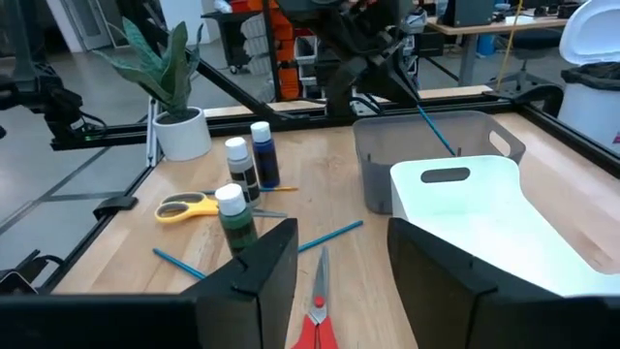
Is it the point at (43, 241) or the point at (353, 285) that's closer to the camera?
The point at (353, 285)
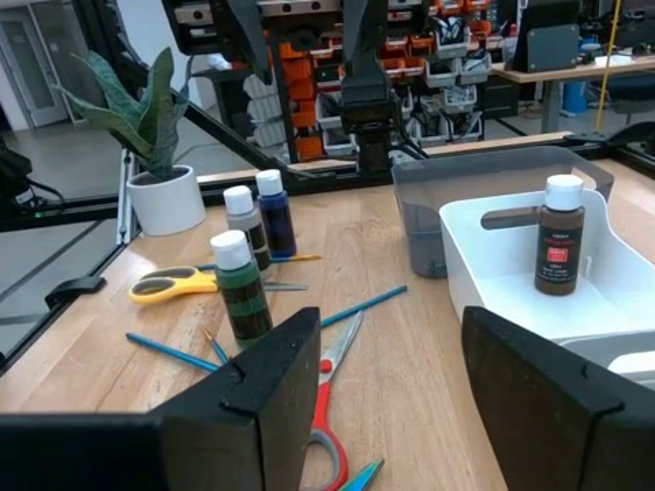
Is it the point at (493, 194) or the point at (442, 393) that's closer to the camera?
The point at (442, 393)
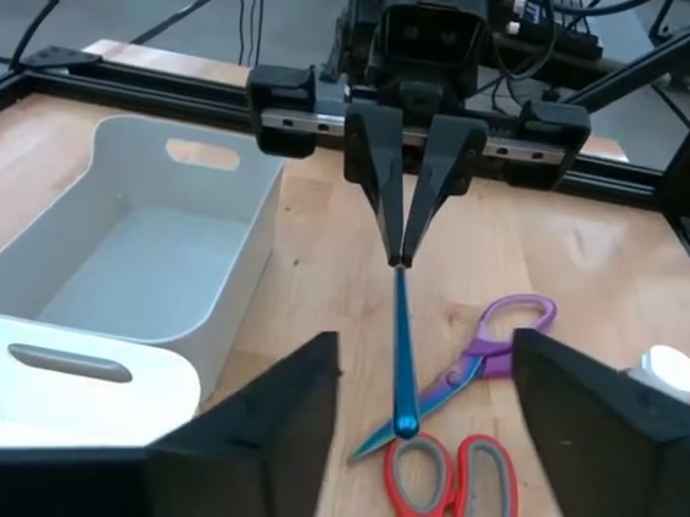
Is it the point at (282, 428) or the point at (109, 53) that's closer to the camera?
The point at (282, 428)
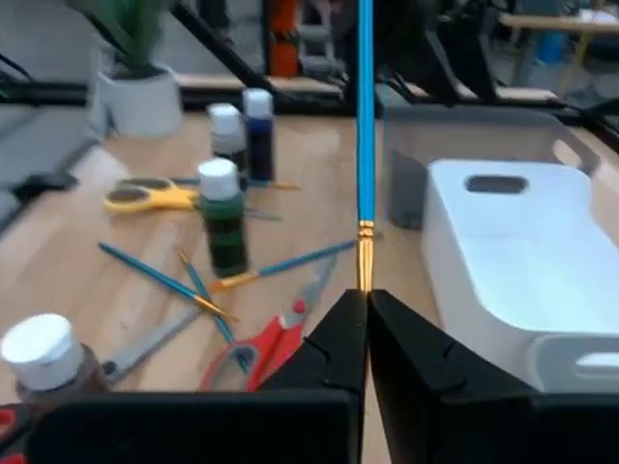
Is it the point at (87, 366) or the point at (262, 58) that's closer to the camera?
The point at (87, 366)
